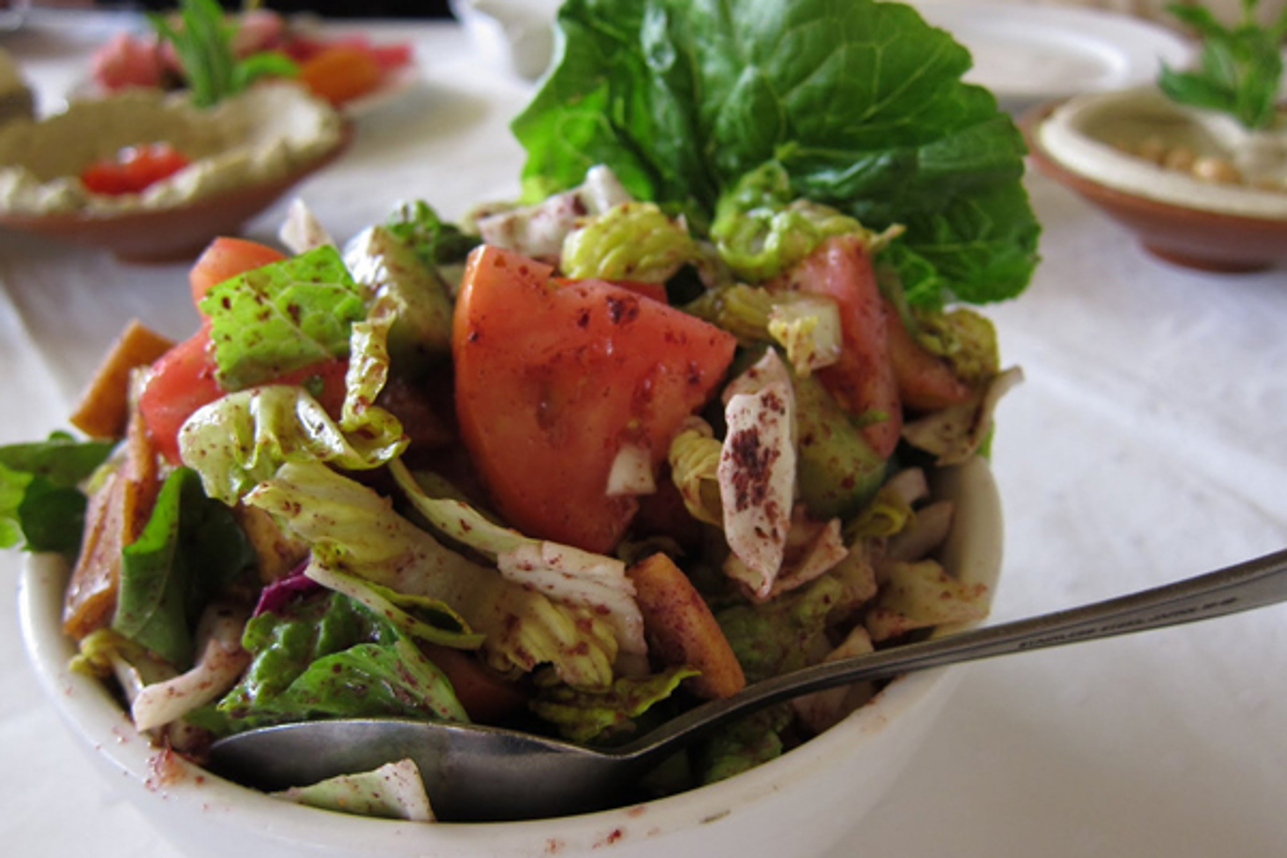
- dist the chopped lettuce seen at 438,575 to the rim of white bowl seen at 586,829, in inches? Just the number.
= 1.8
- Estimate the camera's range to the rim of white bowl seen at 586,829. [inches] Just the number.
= 7.6
